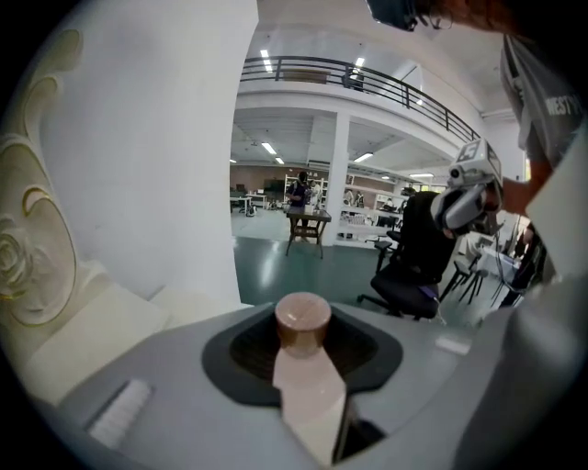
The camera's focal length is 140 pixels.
As the crow flies, the spot at 288,146 to the small bottle at 303,322 is 4.84 m.
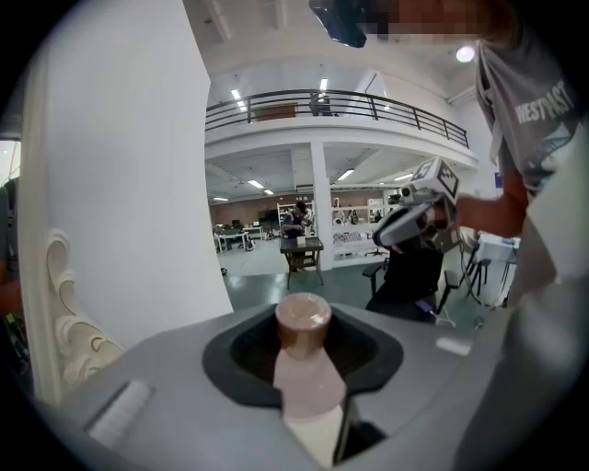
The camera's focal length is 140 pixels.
As the crow flies, the spot at 271,279 to the bottle at 305,330 is 2.47 m.
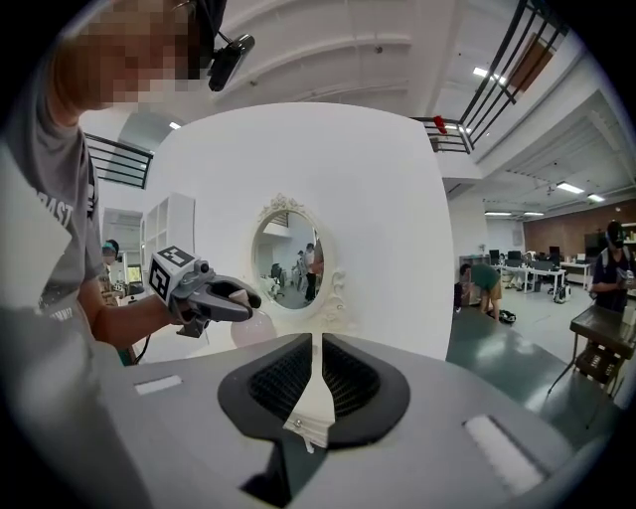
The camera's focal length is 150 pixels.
As the crow flies, the spot at 272,284 to the spot at 197,147 is 1.79 m.
